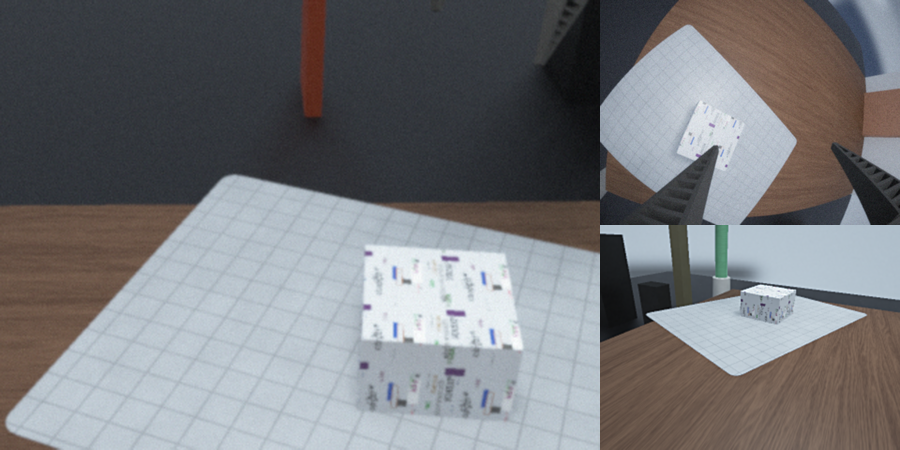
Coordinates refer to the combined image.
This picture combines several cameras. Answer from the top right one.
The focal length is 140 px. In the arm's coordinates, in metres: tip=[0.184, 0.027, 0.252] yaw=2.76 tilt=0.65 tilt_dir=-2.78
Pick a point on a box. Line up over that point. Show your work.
Box: pixel (709, 133)
Where the gripper would land if lowered vertically: (711, 130)
Error right in the image ≈ -0.004 m
Error up in the image ≈ -0.008 m
Image right, in the arm's axes = (cos(yaw), sin(yaw)) = (cos(2.76), sin(2.76)) = (-0.928, 0.372)
Image up, in the arm's axes = (-sin(yaw), cos(yaw)) = (-0.372, -0.928)
Move = error right × image right + error up × image up = -0.004 × (-0.928, 0.372) + (-0.008) × (-0.372, -0.928) = (0.007, 0.006) m
Goal = tip + move = (0.184, 0.027) + (0.007, 0.006) = (0.191, 0.033) m
Length of the move = √(0.007² + 0.006²) = 0.009 m
Lined up before the move (within 0.02 m)? 0.009 < 0.02, so yes
